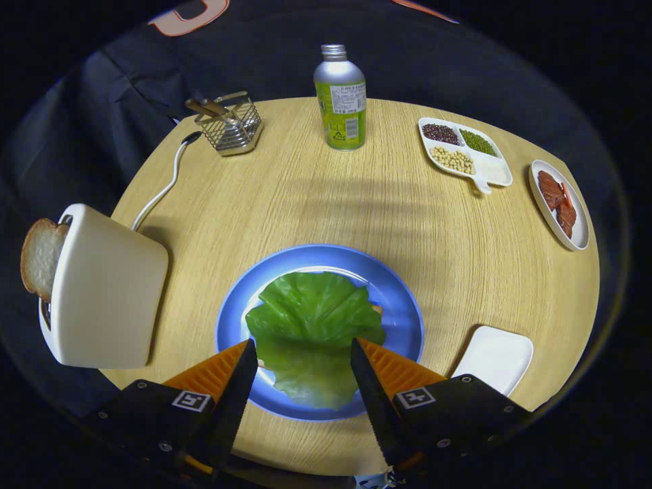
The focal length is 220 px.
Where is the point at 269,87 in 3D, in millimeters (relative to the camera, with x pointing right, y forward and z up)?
(-142, 470, 519)

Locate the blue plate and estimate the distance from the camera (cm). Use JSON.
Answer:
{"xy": [399, 299], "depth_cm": 19.9}

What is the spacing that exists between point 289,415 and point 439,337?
0.588 feet

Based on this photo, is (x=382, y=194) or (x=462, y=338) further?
(x=382, y=194)

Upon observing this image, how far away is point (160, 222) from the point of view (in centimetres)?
30.7

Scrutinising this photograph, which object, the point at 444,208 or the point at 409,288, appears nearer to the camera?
the point at 409,288

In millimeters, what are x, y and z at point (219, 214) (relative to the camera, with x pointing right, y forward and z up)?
(-154, 295, 52)

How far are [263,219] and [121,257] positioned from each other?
0.19 metres

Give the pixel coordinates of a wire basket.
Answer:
(229,125)

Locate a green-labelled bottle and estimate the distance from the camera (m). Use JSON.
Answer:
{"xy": [341, 98], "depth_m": 0.214}

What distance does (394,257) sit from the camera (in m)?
0.24

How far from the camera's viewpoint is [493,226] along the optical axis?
23.9cm

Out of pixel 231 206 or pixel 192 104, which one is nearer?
pixel 192 104

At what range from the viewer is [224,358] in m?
0.10

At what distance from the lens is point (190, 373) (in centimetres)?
7.9

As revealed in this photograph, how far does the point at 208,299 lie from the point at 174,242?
125mm

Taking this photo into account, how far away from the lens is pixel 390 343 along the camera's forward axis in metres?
0.19

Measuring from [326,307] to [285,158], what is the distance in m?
0.27

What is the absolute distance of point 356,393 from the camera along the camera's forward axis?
0.561ft

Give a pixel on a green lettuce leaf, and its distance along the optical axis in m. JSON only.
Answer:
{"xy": [308, 322], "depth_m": 0.196}

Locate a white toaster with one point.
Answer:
[104,293]

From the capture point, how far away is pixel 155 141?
611mm

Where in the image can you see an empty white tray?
(494, 356)
